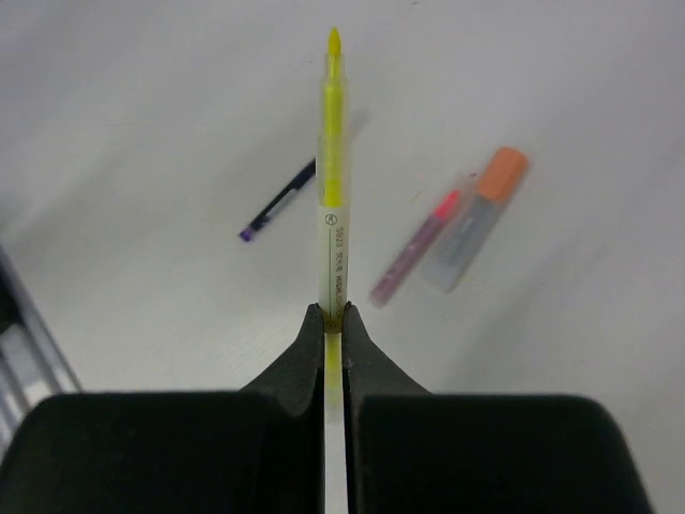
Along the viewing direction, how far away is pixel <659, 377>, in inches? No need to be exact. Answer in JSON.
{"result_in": 10}
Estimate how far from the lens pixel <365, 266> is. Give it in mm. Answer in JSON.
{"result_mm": 317}
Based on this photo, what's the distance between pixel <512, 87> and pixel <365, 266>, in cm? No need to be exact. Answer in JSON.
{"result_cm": 18}
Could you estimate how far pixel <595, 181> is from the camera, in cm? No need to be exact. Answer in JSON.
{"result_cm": 30}
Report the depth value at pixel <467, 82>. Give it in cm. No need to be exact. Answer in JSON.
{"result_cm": 34}
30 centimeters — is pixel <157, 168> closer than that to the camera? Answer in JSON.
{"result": false}
